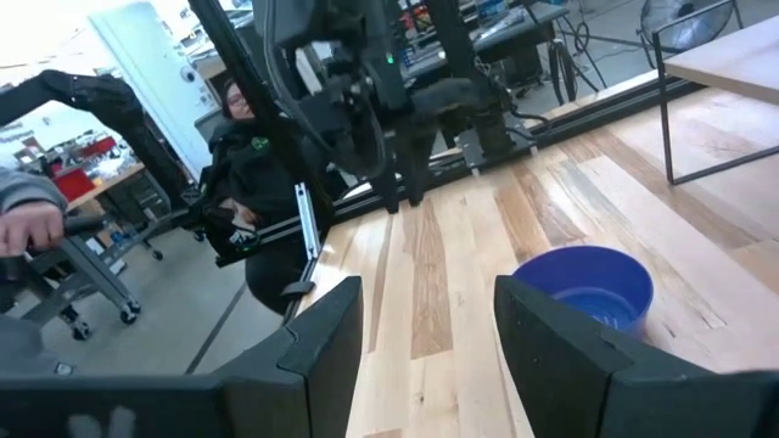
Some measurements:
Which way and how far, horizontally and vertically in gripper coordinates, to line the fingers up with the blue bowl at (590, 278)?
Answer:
right 176 millimetres / down 123 millimetres
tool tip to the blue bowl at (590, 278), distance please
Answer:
316 millimetres
